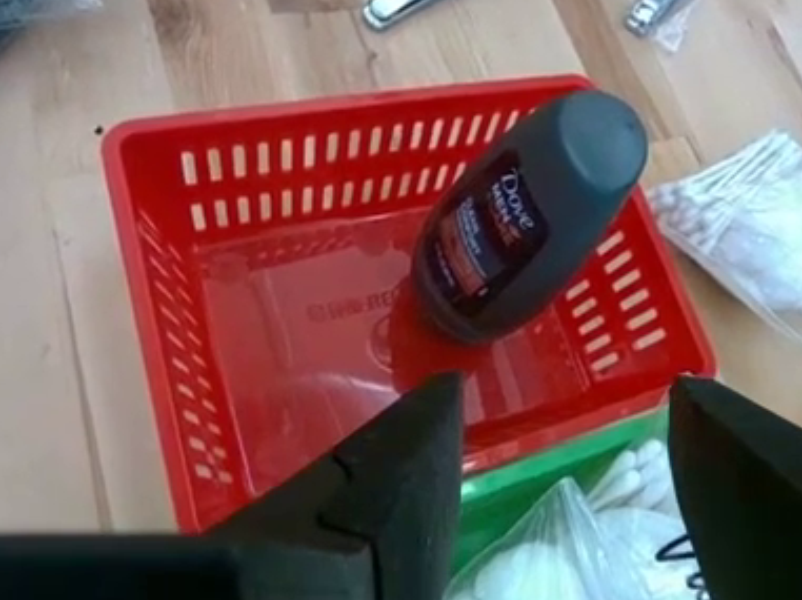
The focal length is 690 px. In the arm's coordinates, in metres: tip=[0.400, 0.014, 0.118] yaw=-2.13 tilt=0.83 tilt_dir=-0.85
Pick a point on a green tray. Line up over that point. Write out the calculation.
Green tray: pixel (497, 495)
Spot straight below the gripper: (412, 494)
Error right in the image ≈ 0.012 m
Error up in the image ≈ -0.006 m
Image right, in the arm's axes = (cos(yaw), sin(yaw)) = (cos(-2.13), sin(-2.13)) = (-0.531, -0.848)
Image up, in the arm's axes = (-sin(yaw), cos(yaw)) = (0.848, -0.531)
Move = error right * image right + error up * image up = 0.012 * (-0.531, -0.848) + (-0.006) * (0.848, -0.531) = (-0.011, -0.007) m
Goal = tip + move = (0.400, 0.014) + (-0.011, -0.007) = (0.389, 0.007) m
Length of the move = sqrt((-0.011)^2 + (-0.007)^2) = 0.013 m
Lined up already (within 0.02 m)? 0.013 < 0.02, so yes
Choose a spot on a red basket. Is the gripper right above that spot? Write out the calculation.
Red basket: pixel (274, 198)
Spot straight below the gripper: (412, 494)
Error right in the image ≈ -0.056 m
Error up in the image ≈ 0.089 m
Image right, in the arm's axes = (cos(yaw), sin(yaw)) = (cos(-2.13), sin(-2.13)) = (-0.531, -0.848)
Image up, in the arm's axes = (-sin(yaw), cos(yaw)) = (0.848, -0.531)
Move = error right * image right + error up * image up = -0.056 * (-0.531, -0.848) + 0.089 * (0.848, -0.531) = (0.105, 0.000) m
Goal = tip + move = (0.400, 0.014) + (0.105, 0.000) = (0.505, 0.014) m
Length of the move = sqrt(0.105^2 + 0.000^2) = 0.105 m
Lined up (within 0.02 m)? 0.105 >= 0.02, so no
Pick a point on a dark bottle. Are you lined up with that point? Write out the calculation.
Dark bottle: pixel (527, 211)
Spot straight below the gripper: (412, 494)
Error right in the image ≈ 0.007 m
Error up in the image ≈ 0.058 m
Image right, in the arm's axes = (cos(yaw), sin(yaw)) = (cos(-2.13), sin(-2.13)) = (-0.531, -0.848)
Image up, in the arm's axes = (-sin(yaw), cos(yaw)) = (0.848, -0.531)
Move = error right * image right + error up * image up = 0.007 * (-0.531, -0.848) + 0.058 * (0.848, -0.531) = (0.045, -0.037) m
Goal = tip + move = (0.400, 0.014) + (0.045, -0.037) = (0.445, -0.023) m
Length of the move = sqrt(0.045^2 + (-0.037)^2) = 0.058 m
Lined up (within 0.02 m)? 0.058 >= 0.02, so no
